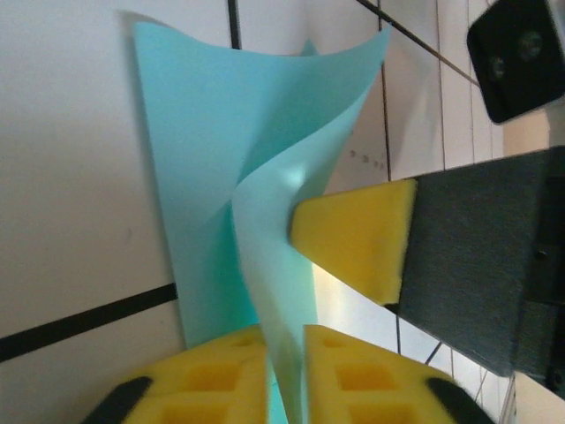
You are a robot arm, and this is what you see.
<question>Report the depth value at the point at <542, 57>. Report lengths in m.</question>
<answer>0.115 meters</answer>
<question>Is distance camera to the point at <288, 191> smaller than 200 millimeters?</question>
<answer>Yes</answer>
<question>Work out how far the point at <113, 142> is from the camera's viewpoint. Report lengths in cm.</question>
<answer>7.1 centimeters</answer>
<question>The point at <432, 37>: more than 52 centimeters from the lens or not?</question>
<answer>No</answer>
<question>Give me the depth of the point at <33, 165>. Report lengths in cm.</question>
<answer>6.1 centimeters</answer>
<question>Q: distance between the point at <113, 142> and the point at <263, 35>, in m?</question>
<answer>0.060 meters</answer>
